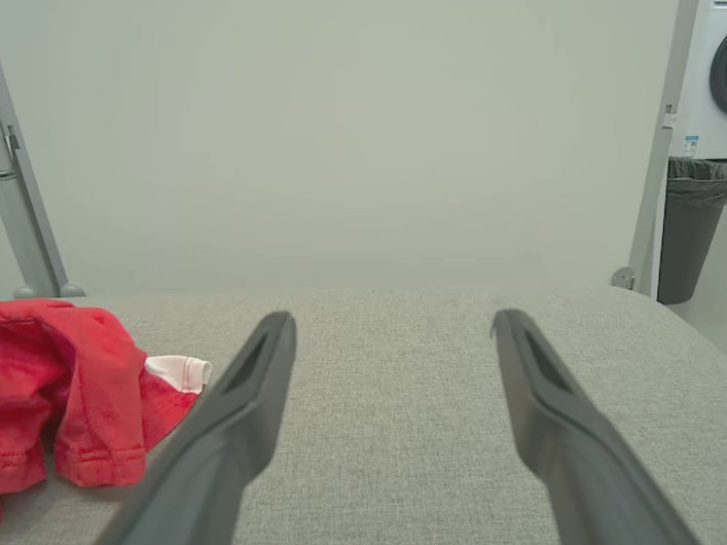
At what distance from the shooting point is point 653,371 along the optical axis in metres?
0.341

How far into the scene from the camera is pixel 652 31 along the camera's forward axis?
649mm

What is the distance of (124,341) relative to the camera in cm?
26.8

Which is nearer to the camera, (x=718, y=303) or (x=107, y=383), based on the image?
(x=107, y=383)

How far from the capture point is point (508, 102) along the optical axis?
0.688m

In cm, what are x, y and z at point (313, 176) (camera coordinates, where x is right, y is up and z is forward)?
(-7.1, 13.7, 73.4)

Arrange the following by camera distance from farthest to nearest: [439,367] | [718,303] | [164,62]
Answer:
1. [718,303]
2. [164,62]
3. [439,367]

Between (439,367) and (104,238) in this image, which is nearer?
(439,367)

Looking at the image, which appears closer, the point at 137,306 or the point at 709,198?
the point at 137,306

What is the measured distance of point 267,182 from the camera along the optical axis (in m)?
0.739

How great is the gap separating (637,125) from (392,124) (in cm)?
33.9

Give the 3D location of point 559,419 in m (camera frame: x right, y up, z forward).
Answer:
(0.031, -0.023, 0.078)

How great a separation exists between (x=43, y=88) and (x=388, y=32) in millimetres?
467

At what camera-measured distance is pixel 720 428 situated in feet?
0.940

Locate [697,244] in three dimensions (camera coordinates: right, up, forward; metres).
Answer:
(0.722, 0.061, 1.077)

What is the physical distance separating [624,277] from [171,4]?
0.751 meters

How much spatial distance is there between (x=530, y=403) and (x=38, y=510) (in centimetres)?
26.3

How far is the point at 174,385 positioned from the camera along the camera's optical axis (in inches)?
12.05

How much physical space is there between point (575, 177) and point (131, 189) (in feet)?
2.101

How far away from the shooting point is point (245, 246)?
77.8 cm

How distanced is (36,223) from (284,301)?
0.532 meters

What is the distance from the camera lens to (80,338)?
244mm

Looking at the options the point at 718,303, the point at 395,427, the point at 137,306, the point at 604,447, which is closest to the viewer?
the point at 604,447
